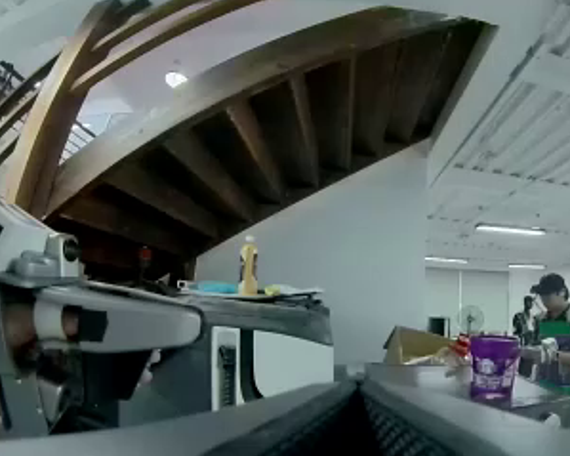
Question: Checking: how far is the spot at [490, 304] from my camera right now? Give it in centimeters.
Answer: 466.8 cm

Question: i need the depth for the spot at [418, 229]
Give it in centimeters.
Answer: 212.3 cm

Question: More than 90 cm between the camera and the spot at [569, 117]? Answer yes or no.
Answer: yes

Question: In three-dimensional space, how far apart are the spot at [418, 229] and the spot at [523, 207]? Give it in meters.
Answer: 2.393 m

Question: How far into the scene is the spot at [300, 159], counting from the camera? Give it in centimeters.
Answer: 179.4 cm

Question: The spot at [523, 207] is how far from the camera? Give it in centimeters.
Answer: 309.0 cm

